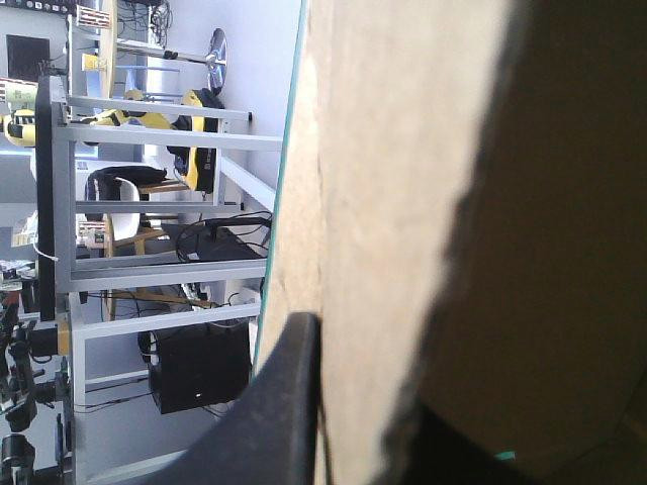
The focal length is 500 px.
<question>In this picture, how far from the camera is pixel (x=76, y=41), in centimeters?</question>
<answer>488.9 cm.</answer>
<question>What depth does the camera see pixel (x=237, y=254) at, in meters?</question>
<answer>3.342 m.</answer>
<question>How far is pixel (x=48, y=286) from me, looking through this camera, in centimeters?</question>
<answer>224.7 cm.</answer>
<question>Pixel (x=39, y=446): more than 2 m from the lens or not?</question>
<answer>Yes.</answer>
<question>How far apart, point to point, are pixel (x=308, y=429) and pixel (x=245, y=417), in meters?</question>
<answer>0.010 m.</answer>
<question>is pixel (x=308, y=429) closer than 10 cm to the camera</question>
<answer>Yes.</answer>
